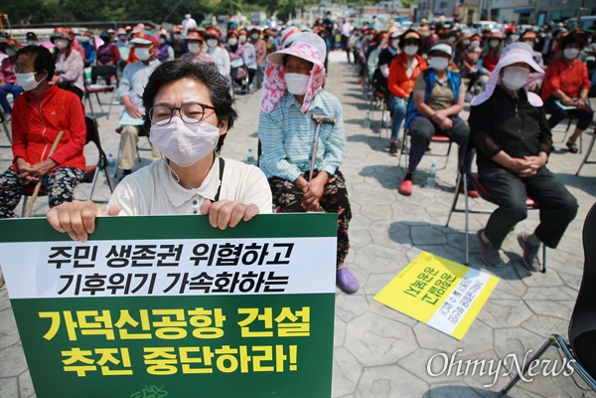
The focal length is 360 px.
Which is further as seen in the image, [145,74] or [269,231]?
[145,74]

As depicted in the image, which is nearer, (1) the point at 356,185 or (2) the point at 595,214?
(2) the point at 595,214

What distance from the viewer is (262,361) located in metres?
1.33

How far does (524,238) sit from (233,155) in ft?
14.6

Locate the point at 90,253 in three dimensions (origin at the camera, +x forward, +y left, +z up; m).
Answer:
(1.20, 0.68, -0.18)

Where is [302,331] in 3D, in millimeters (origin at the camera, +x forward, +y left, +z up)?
(1304, -16, -474)

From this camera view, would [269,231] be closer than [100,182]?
Yes

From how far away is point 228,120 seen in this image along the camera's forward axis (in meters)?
1.83

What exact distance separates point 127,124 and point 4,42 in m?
5.19

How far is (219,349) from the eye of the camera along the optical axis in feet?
4.31

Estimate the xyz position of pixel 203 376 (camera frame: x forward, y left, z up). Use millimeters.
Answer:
(1328, 345, -646)

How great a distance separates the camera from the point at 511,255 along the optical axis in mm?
3689

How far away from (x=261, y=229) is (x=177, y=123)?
2.20 feet

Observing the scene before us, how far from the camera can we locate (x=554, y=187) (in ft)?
10.7

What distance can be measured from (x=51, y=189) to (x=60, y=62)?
5.18 meters

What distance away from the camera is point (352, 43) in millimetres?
18609

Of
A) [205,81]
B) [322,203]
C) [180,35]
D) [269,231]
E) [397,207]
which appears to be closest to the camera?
[269,231]

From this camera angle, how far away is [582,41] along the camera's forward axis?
6.07 metres

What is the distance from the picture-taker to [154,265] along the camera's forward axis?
1221 mm

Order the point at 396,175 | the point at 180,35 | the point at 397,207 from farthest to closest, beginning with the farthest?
the point at 180,35 → the point at 396,175 → the point at 397,207

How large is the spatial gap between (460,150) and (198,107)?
11.9 ft

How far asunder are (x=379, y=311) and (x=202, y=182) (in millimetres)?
1889

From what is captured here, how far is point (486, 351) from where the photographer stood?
257cm
